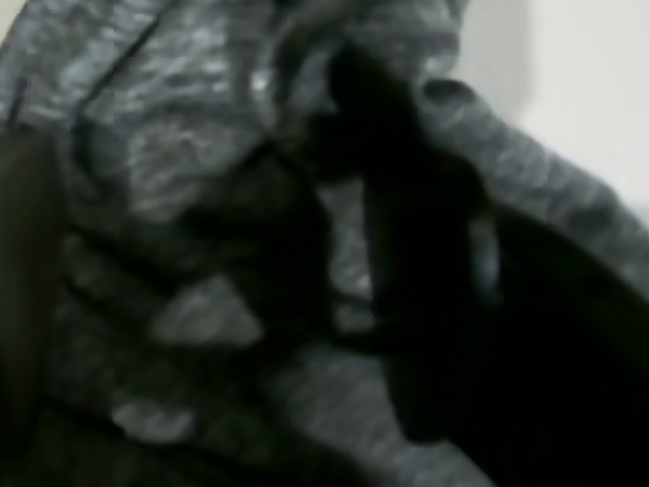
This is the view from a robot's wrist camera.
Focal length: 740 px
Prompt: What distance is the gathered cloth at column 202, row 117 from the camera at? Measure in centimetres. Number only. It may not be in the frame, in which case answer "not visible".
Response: 10.5

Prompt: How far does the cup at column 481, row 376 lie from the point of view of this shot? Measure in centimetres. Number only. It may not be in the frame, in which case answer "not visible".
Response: not visible

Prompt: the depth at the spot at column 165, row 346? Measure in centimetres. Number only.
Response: 10.8

